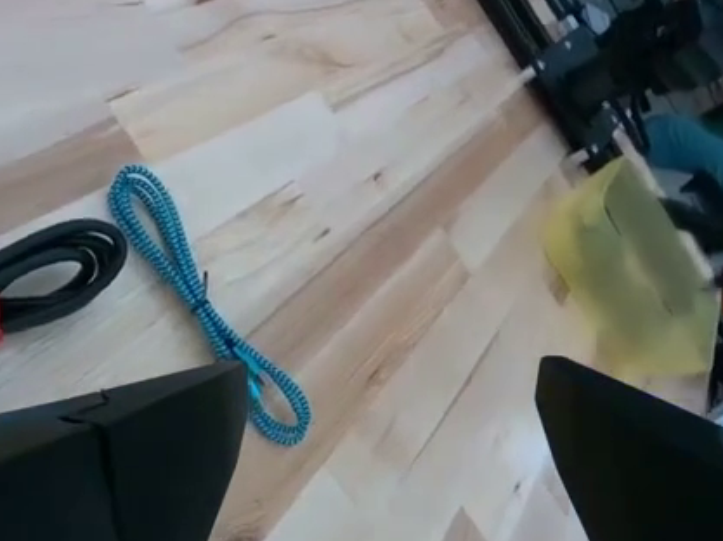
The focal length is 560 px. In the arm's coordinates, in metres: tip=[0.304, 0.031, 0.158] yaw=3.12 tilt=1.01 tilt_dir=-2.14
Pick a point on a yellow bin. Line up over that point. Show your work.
Yellow bin: pixel (638, 273)
Spot straight below the gripper: (98, 475)
Gap right in the image ~ 0.396 m
Gap up in the image ~ 0.191 m
Image right, in the arm's axes = (cos(yaw), sin(yaw)) = (cos(3.12), sin(3.12)) = (-1.000, 0.022)
Image up, in the arm's axes = (-sin(yaw), cos(yaw)) = (-0.022, -1.000)
Move = gap right * image right + gap up * image up = 0.396 * (-1.000, 0.022) + 0.191 * (-0.022, -1.000) = (-0.400, -0.182) m
New position = tip + move = (0.304, 0.031) + (-0.400, -0.182) = (-0.096, -0.151) m
Distance to move = sqrt((-0.400)**2 + (-0.182)**2) = 0.439 m
Lined up already (within 0.02 m)? 0.439 >= 0.02, so no
